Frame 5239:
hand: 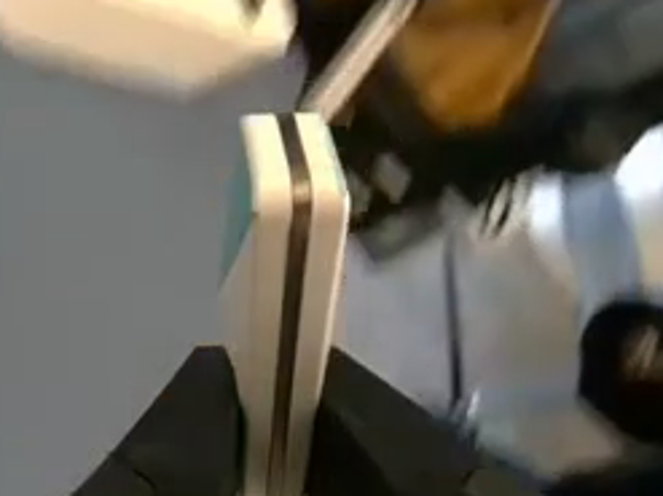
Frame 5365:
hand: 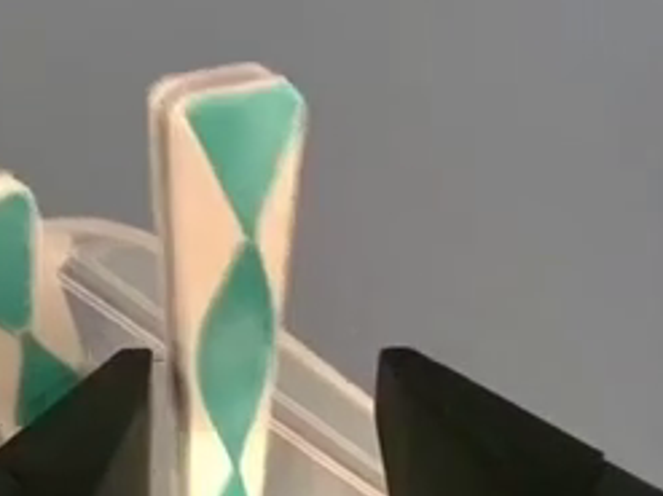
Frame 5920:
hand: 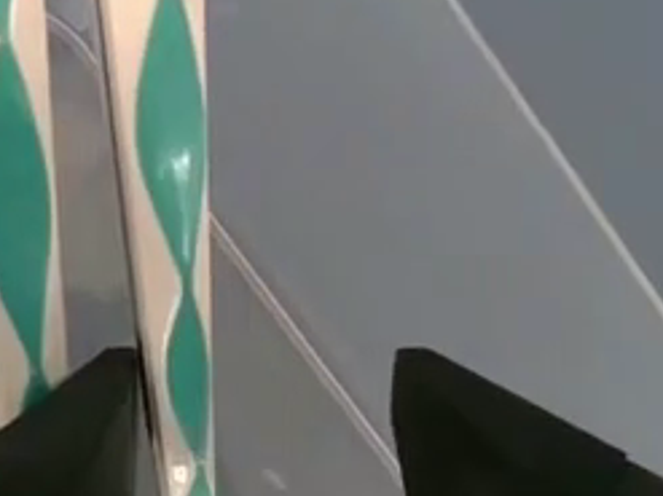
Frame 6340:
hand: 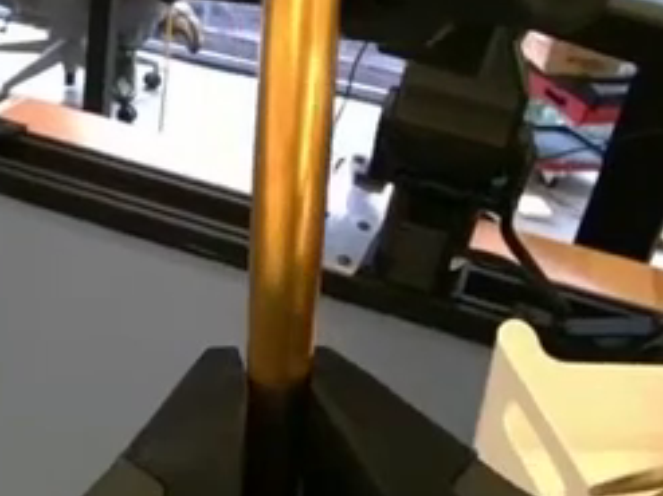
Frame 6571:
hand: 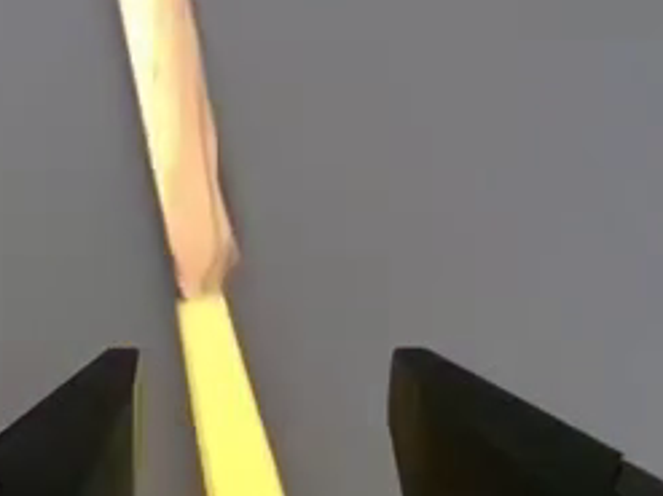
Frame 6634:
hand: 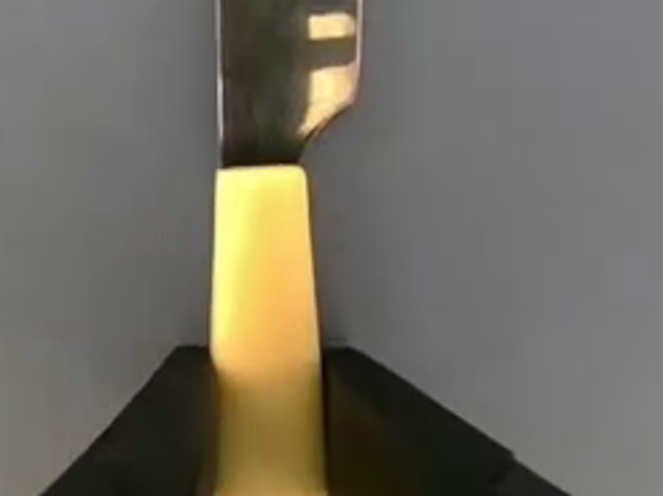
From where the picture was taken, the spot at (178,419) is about 8.1 centimetres away.
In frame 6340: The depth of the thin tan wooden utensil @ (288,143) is 9.2 centimetres.
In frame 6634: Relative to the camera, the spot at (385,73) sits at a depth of 9.2 centimetres.
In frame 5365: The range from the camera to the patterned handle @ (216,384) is 9.4 centimetres.
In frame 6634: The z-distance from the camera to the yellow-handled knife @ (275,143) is 9.1 centimetres.
